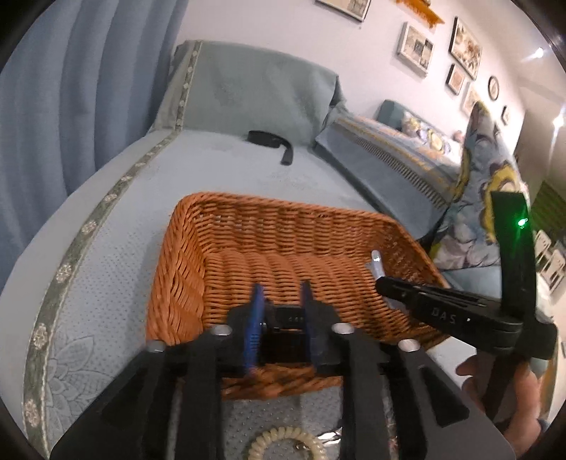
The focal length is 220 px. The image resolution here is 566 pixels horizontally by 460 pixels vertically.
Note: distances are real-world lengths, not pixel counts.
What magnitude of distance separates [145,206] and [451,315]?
0.37 meters

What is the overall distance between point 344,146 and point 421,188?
41.0 centimetres

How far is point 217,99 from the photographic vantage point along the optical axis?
776mm

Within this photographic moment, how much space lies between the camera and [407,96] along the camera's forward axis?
1.07 metres

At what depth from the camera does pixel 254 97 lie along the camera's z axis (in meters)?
0.81

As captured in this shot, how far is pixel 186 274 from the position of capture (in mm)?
157

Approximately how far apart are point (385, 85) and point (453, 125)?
820mm

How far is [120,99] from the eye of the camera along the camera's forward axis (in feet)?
1.38

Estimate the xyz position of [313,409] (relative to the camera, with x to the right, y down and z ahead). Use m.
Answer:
(0.024, 0.140, 0.131)

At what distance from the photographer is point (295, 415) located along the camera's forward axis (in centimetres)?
12.5

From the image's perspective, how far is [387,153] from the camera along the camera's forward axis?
22.99 inches

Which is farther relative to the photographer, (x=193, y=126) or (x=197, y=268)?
(x=193, y=126)

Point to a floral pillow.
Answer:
[491, 170]

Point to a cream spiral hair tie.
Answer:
[287, 446]

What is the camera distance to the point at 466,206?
12.63 inches

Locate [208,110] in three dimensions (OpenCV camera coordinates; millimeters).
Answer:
(-320, -531, 785)

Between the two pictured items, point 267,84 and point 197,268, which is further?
point 267,84

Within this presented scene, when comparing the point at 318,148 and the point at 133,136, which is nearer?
the point at 133,136

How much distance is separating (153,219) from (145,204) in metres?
0.05
